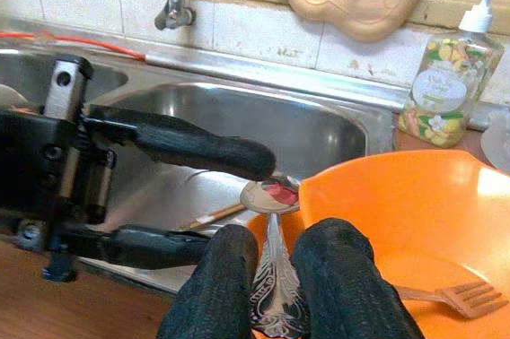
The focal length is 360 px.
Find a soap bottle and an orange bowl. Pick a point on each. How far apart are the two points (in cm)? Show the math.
Soap bottle: pixel (460, 61), depth ≈ 41.4 cm
Orange bowl: pixel (446, 220), depth ≈ 25.7 cm
Offset in the image plane ≈ 20.4 cm
Depth offset = 41.4 - 25.7 = 15.7 cm
Total distance = √(offset in the image plane² + depth offset²) = √(20.4² + 15.7²) = 25.7 cm
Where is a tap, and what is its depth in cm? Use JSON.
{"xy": [174, 15], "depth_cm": 58.1}
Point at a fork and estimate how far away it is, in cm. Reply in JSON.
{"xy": [472, 299], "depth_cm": 22.4}
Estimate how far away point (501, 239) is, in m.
0.243
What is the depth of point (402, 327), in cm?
6.1
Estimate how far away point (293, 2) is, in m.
0.555
